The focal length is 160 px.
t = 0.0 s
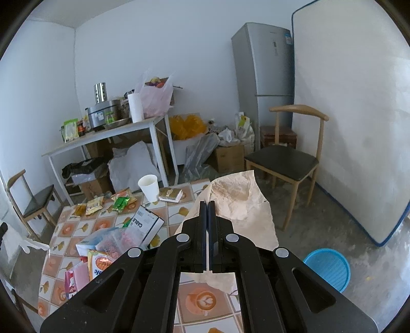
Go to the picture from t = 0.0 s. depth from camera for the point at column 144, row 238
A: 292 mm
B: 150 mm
A
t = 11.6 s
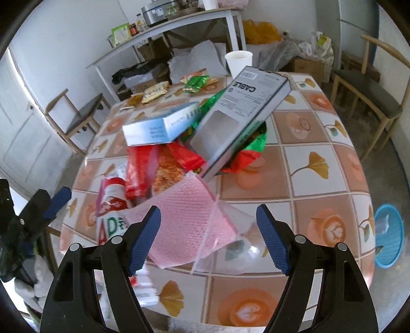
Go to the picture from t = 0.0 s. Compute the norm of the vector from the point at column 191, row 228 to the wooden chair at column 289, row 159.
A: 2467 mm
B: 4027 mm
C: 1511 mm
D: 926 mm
D
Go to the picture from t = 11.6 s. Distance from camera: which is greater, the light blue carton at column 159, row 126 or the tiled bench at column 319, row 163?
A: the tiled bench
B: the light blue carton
A
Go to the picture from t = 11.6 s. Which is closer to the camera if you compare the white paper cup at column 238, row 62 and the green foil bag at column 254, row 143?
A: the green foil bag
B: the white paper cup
A
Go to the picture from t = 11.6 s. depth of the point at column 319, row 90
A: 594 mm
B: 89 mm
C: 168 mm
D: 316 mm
D
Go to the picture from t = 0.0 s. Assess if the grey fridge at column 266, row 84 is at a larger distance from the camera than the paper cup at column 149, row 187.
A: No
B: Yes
B
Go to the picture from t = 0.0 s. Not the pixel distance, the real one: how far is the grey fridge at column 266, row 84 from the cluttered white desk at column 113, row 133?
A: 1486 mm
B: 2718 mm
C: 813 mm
A
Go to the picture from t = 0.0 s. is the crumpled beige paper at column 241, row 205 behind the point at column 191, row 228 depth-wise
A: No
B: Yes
B
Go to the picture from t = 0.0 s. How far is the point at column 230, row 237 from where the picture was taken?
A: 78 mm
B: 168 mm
A
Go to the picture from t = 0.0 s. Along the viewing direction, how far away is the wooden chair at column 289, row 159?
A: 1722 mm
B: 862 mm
B
